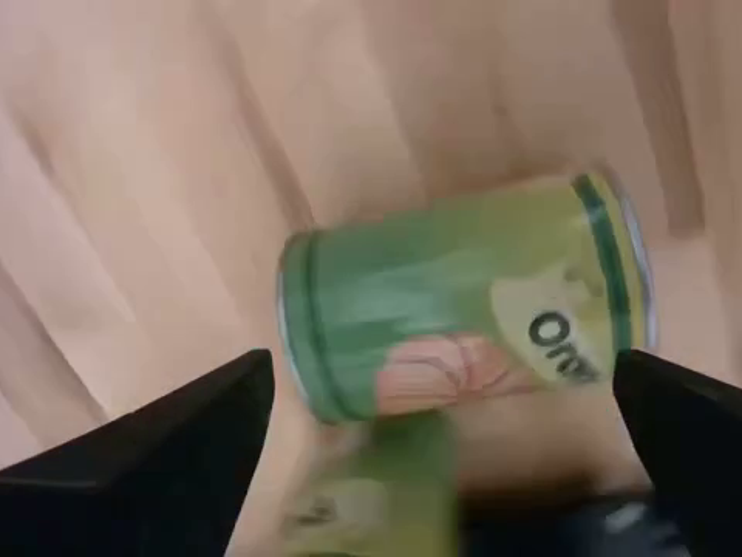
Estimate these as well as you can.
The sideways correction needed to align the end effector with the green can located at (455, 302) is 0.3 cm right.
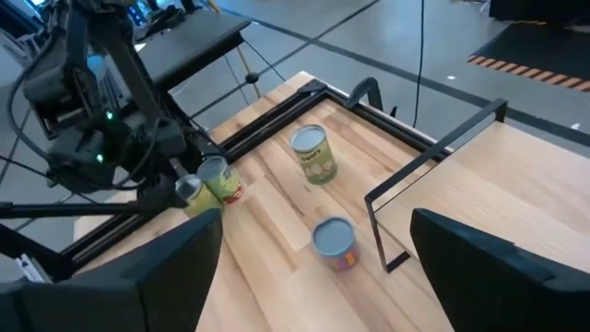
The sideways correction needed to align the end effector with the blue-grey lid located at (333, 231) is 4.9 cm right.
